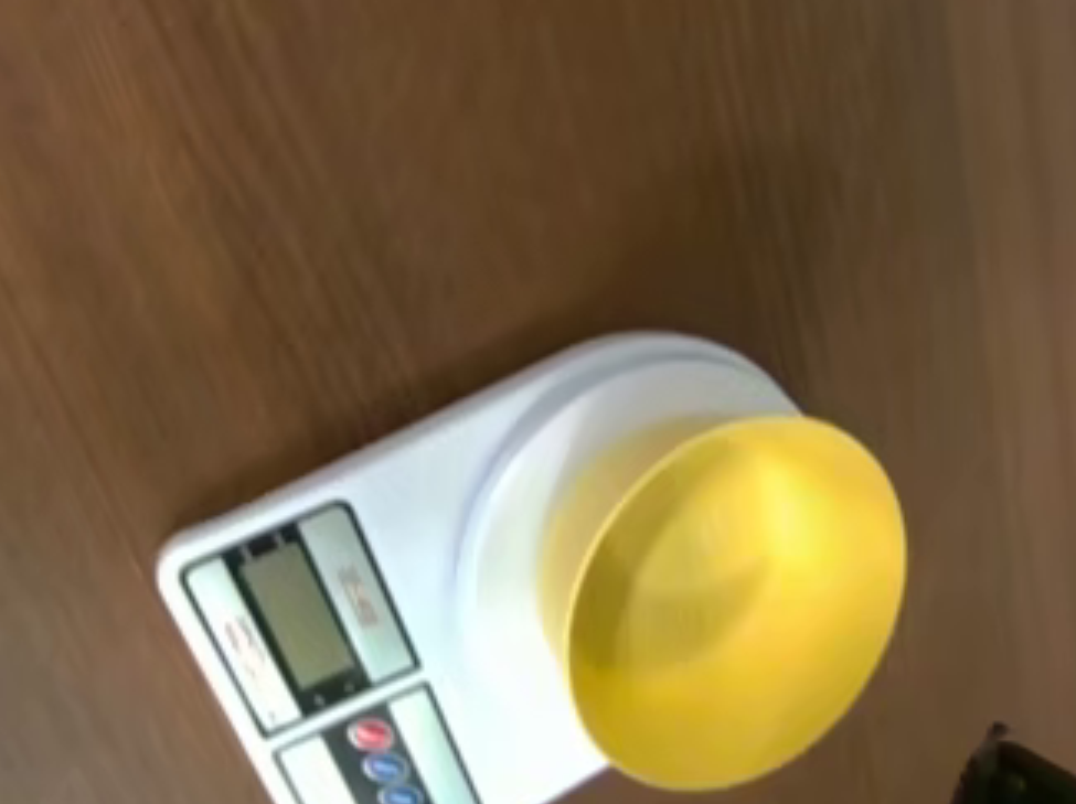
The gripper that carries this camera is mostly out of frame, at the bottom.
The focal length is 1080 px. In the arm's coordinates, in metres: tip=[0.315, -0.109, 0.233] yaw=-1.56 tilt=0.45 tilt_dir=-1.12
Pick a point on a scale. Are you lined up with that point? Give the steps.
Scale: at (349, 593)
Where the gripper would land: (126, 316)
Gap right in the image ~ 0.059 m
Gap up in the image ~ -0.089 m
Image right, in the arm's axes = (cos(yaw), sin(yaw)) = (cos(-1.56), sin(-1.56)) = (0.011, -1.000)
Image up, in the arm's axes = (-sin(yaw), cos(yaw)) = (1.000, 0.011)
Move = gap right * image right + gap up * image up = 0.059 * (0.011, -1.000) + (-0.089) * (1.000, 0.011) = (-0.088, -0.060) m
New position = tip + move = (0.315, -0.109) + (-0.088, -0.060) = (0.227, -0.169) m
Distance to move = sqrt((-0.088)**2 + (-0.060)**2) = 0.107 m
Lined up (within 0.02 m)? 0.107 >= 0.02, so no
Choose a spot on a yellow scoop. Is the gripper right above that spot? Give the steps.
Yellow scoop: at (723, 547)
Where the gripper would land: (126, 316)
Gap right in the image ~ 0.184 m
Gap up in the image ~ -0.084 m
Image right, in the arm's axes = (cos(yaw), sin(yaw)) = (cos(-1.56), sin(-1.56)) = (0.011, -1.000)
Image up, in the arm's axes = (-sin(yaw), cos(yaw)) = (1.000, 0.011)
Move = gap right * image right + gap up * image up = 0.184 * (0.011, -1.000) + (-0.084) * (1.000, 0.011) = (-0.082, -0.185) m
New position = tip + move = (0.315, -0.109) + (-0.082, -0.185) = (0.233, -0.294) m
Distance to move = sqrt((-0.082)**2 + (-0.185)**2) = 0.202 m
Lined up (within 0.02 m)? 0.202 >= 0.02, so no
